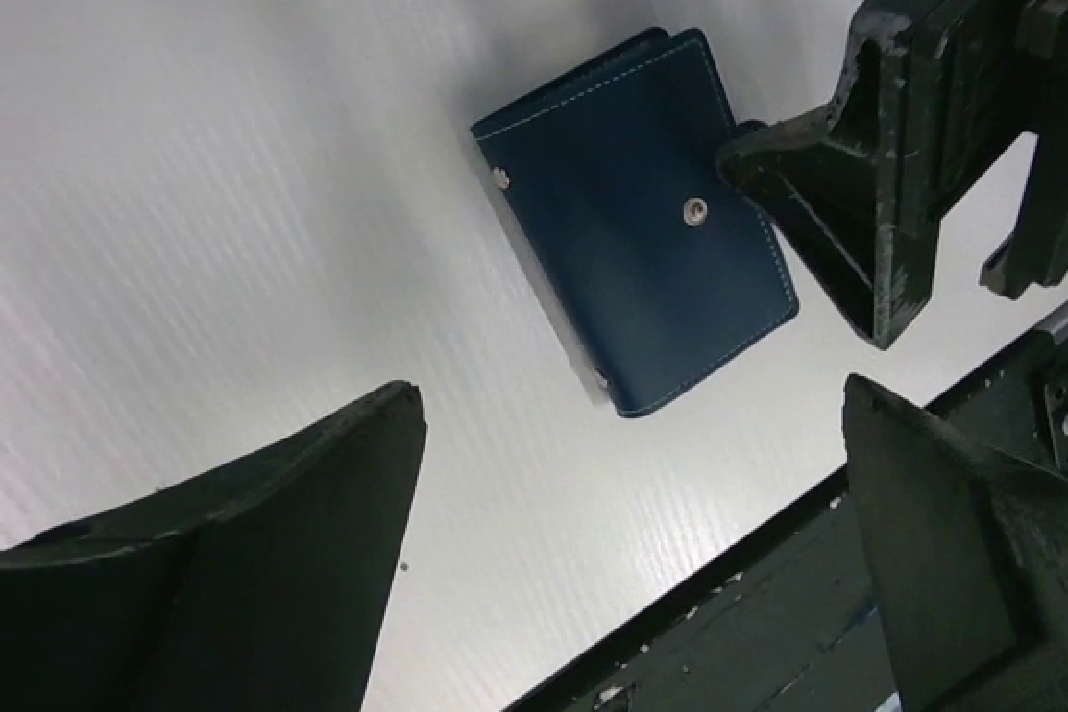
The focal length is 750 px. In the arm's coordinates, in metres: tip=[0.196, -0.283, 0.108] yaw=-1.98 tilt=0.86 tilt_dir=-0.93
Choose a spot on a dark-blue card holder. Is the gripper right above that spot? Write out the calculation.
Dark-blue card holder: pixel (667, 275)
Going straight down, the gripper lands at: (482, 323)
Error right in the image ≈ 0.055 m
Error up in the image ≈ 0.013 m
Image right, in the arm's axes = (cos(yaw), sin(yaw)) = (cos(-1.98), sin(-1.98)) = (-0.398, -0.917)
Image up, in the arm's axes = (-sin(yaw), cos(yaw)) = (0.917, -0.398)
Move = error right * image right + error up * image up = 0.055 * (-0.398, -0.917) + 0.013 * (0.917, -0.398) = (-0.010, -0.056) m
New position = tip + move = (0.196, -0.283) + (-0.010, -0.056) = (0.186, -0.339) m
Length of the move = sqrt((-0.010)^2 + (-0.056)^2) = 0.057 m
Lined up (within 0.02 m)? 0.057 >= 0.02, so no
